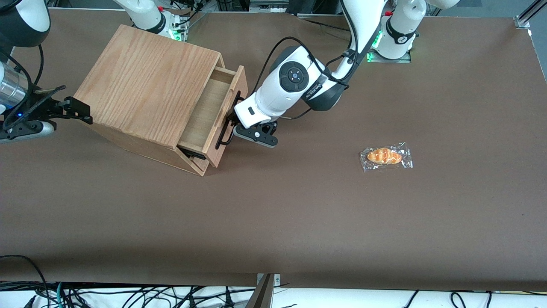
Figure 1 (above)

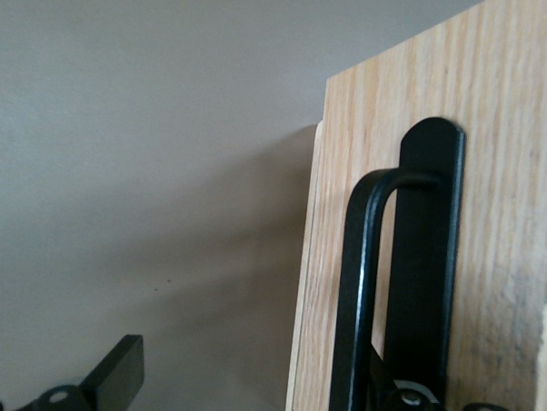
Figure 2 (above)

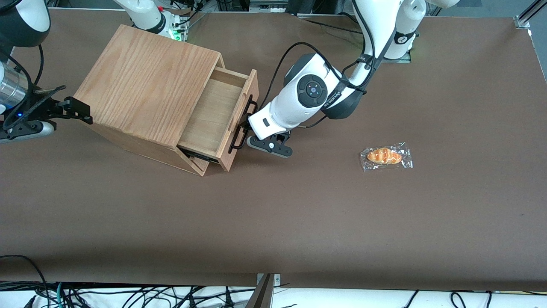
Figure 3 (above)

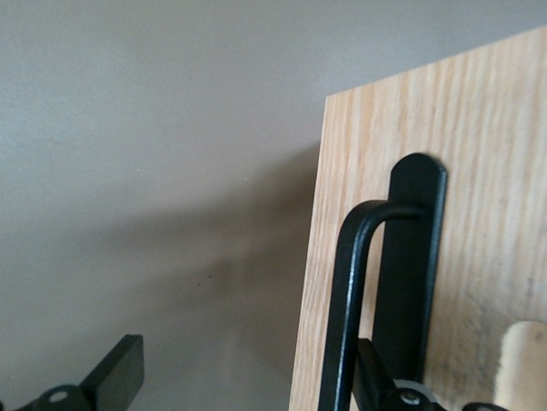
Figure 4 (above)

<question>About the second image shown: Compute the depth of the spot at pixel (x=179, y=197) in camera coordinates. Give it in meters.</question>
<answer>0.336 m, roughly.</answer>
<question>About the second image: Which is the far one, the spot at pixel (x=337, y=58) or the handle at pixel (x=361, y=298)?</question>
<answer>The spot at pixel (x=337, y=58) is the more distant one.</answer>
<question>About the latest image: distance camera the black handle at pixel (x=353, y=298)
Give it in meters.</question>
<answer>Maybe 0.133 m.</answer>
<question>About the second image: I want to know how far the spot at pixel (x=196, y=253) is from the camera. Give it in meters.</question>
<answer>It's roughly 0.346 m from the lens.</answer>
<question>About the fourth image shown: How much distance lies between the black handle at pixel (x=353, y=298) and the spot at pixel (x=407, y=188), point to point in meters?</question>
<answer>Just about 0.062 m.</answer>
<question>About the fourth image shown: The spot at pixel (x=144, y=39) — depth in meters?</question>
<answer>Its depth is about 0.319 m.</answer>
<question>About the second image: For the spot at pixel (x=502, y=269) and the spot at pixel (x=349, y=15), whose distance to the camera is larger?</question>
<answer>The more distant is the spot at pixel (x=349, y=15).</answer>
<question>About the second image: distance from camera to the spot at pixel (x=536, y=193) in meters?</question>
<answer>It's about 0.113 m away.</answer>
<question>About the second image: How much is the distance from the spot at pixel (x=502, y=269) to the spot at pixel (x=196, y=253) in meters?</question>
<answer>About 0.275 m apart.</answer>
